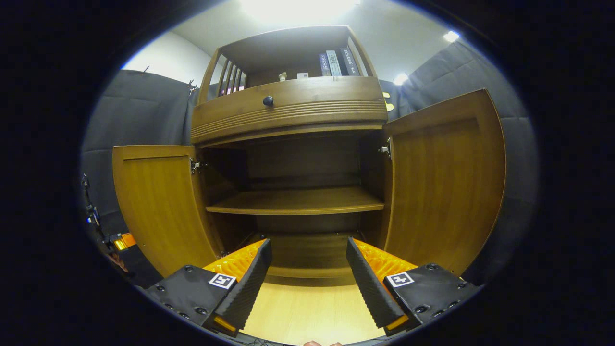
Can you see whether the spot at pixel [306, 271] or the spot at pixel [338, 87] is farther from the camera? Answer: the spot at pixel [306, 271]
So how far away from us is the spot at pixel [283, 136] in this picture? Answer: 41.2 cm
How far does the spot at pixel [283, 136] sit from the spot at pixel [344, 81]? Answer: 24.0 cm
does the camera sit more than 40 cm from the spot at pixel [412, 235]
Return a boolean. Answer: false
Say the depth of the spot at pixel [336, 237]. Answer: 71.1 cm
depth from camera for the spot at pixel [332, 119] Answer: 33.1 cm
